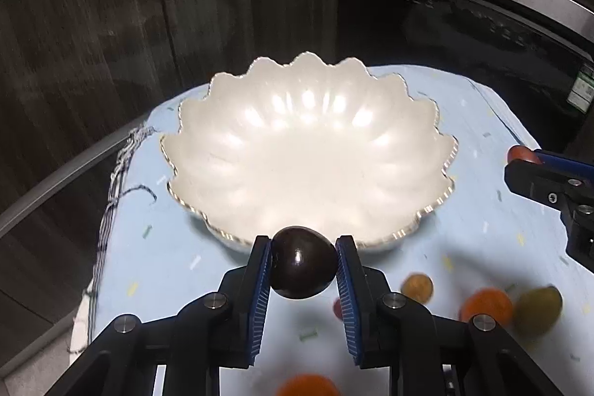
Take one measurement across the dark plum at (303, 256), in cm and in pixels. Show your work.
Physical size ≈ 2.8 cm
Edges: (302, 299), (305, 227)
Size in the image = √((305 - 302)² + (299 - 227)²) = 72 px
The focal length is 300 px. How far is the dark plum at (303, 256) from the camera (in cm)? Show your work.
Distance from the camera = focal length · physical size / size in the image = 300 · 2.8 / 72 = 11.7 cm
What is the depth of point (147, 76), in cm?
45.5
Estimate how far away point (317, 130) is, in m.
0.369
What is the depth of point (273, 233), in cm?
26.3
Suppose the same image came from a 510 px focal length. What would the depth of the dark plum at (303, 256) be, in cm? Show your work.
Distance from the camera = focal length · physical size / size in the image = 510 · 2.8 / 72 = 19.8 cm
